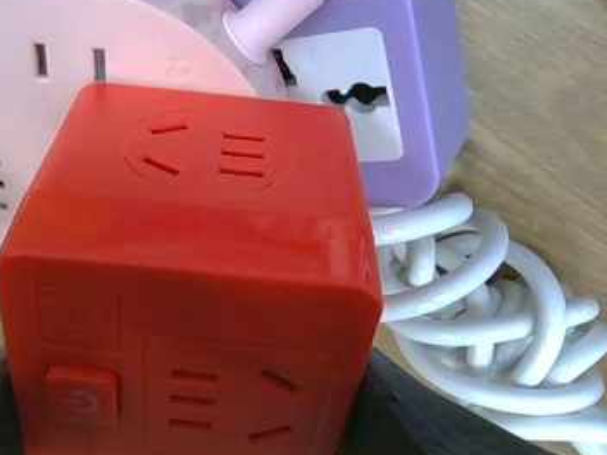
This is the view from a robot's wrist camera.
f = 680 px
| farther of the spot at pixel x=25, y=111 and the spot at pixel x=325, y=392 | the spot at pixel x=25, y=111 |
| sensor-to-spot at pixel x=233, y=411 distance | 0.115 m |
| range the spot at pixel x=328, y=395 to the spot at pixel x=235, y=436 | 0.019 m |
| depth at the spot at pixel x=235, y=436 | 0.119 m |
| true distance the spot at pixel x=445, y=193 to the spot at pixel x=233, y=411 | 0.135 m |
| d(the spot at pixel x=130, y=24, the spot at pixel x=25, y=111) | 0.032 m |
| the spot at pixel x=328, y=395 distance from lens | 0.114 m |
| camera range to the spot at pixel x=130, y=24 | 0.135 m |
